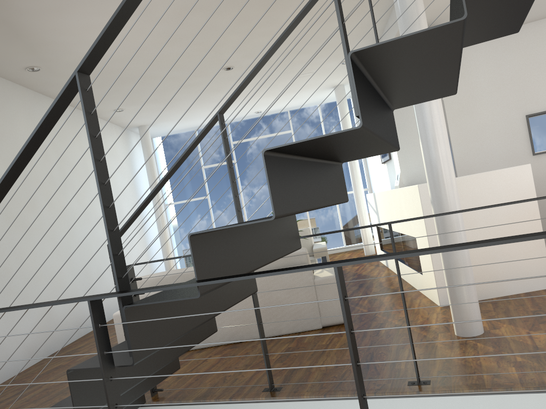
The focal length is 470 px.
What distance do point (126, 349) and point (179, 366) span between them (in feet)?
2.93

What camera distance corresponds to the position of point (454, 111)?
4.92 m

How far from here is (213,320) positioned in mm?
2238

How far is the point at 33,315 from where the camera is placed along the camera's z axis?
388 cm

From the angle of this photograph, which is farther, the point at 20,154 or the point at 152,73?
the point at 152,73

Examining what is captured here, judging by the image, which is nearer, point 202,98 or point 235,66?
point 235,66

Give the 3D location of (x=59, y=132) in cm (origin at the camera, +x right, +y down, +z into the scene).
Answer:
(-220, -87, 487)

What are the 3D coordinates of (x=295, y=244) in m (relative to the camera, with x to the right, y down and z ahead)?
(0.09, 0.12, 2.01)

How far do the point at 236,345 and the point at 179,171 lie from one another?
507 cm

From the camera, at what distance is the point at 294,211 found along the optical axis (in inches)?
50.5

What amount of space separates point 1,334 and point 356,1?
376cm

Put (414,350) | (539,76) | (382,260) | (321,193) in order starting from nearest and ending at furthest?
(382,260) → (321,193) → (414,350) → (539,76)

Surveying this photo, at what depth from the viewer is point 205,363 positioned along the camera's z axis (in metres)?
2.92

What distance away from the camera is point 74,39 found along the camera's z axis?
3576 millimetres

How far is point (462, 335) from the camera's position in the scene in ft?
8.29

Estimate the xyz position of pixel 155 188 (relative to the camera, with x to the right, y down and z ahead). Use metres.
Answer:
(-0.56, -0.14, 2.26)

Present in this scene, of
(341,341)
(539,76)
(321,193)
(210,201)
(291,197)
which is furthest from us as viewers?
(210,201)

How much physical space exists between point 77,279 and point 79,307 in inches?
10.8

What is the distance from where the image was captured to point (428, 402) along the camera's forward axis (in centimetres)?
195

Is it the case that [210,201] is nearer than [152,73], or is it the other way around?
[152,73]

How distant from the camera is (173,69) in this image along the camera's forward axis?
4.65 metres

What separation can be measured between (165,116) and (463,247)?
19.8 ft

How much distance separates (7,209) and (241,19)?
2.41 meters
